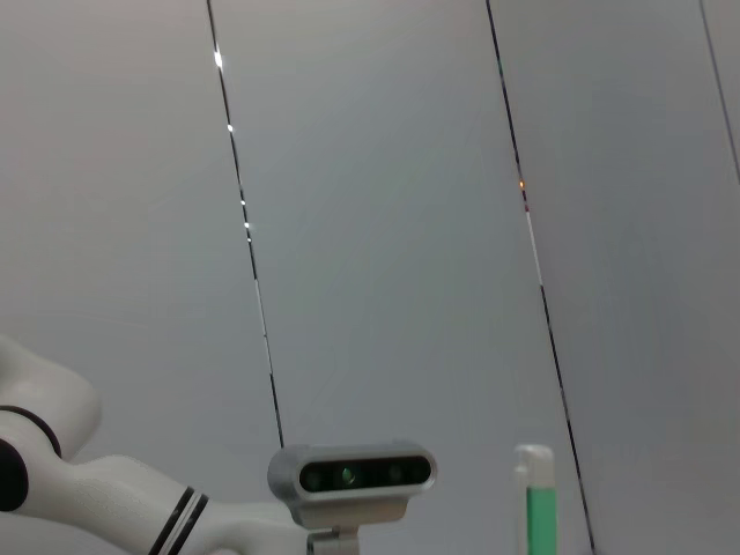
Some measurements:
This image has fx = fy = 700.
distance from camera to the wall at (382, 208): 971 mm
camera depth of the point at (320, 171): 958 mm
the point at (611, 349) → the wall at (382, 208) length: 352 mm
